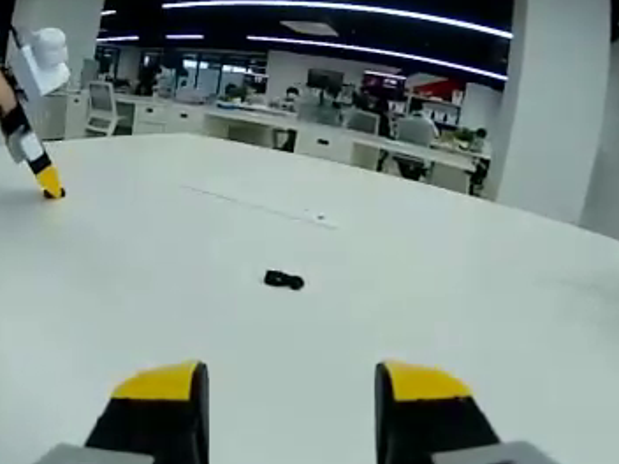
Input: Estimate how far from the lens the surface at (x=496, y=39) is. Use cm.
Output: Roughly 338.0 centimetres from the viewpoint.
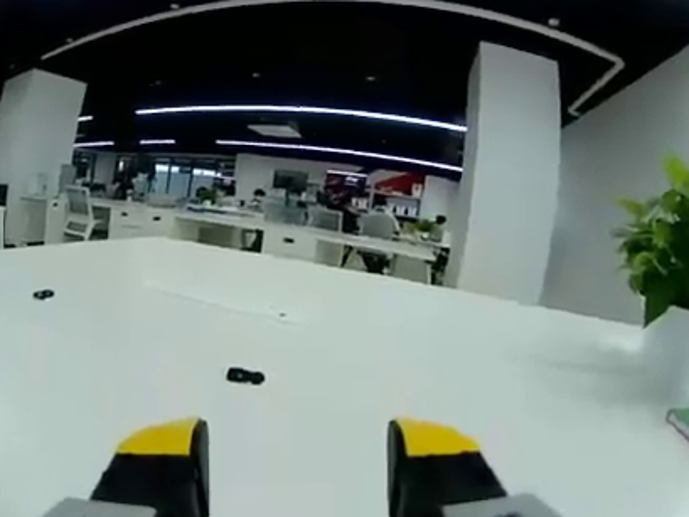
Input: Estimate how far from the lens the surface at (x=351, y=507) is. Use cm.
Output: Roughly 16.5 centimetres from the viewpoint.
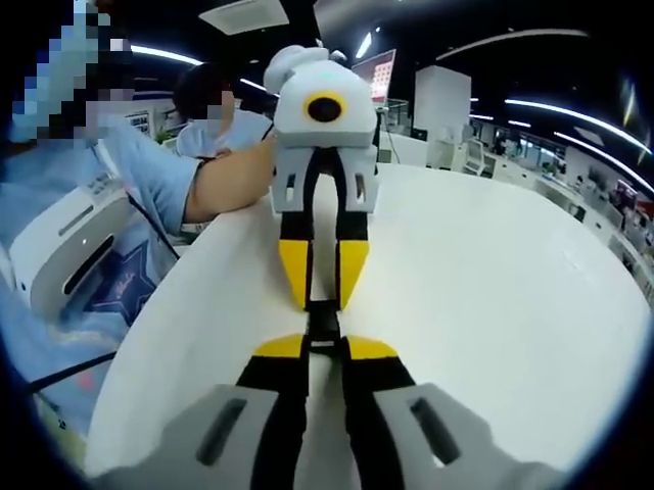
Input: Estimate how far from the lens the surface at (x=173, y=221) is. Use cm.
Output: Roughly 26.6 centimetres from the viewpoint.
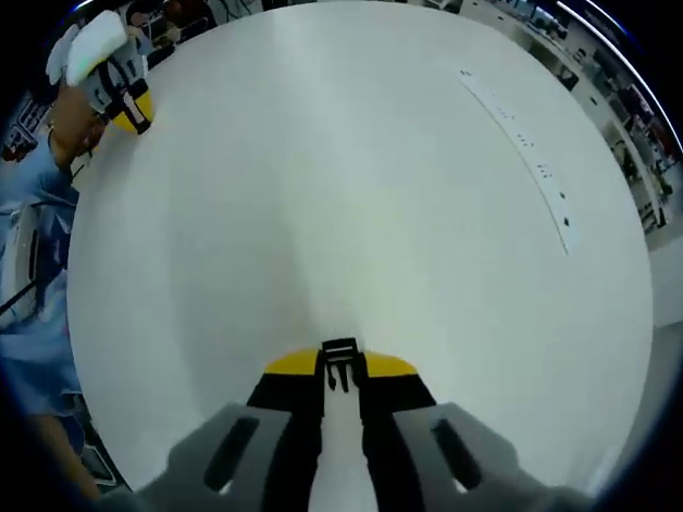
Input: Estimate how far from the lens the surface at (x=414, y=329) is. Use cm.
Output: Roughly 13.1 centimetres from the viewpoint.
